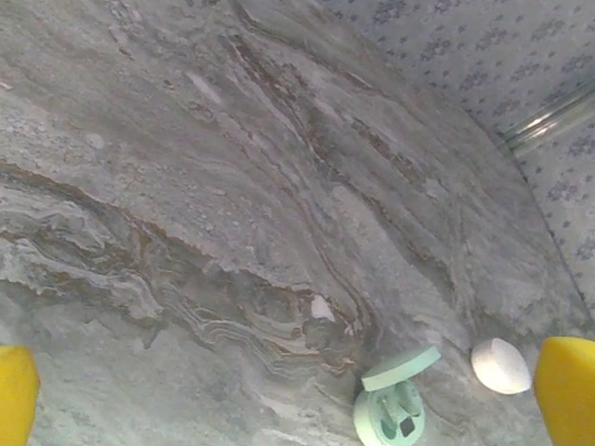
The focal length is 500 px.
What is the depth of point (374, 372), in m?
0.292
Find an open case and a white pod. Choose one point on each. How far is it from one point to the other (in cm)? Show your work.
Open case: pixel (397, 419), depth ~ 30.3 cm
White pod: pixel (500, 366), depth ~ 41.4 cm
Difference across the image ~ 11.4 cm
Depth difference = 41.4 - 30.3 = 11.1 cm
Straight-line distance = sqrt(difference across the image**2 + depth difference**2) = sqrt(11.4**2 + 11.1**2) = 15.9 cm
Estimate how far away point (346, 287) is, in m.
0.366
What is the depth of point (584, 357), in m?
0.079
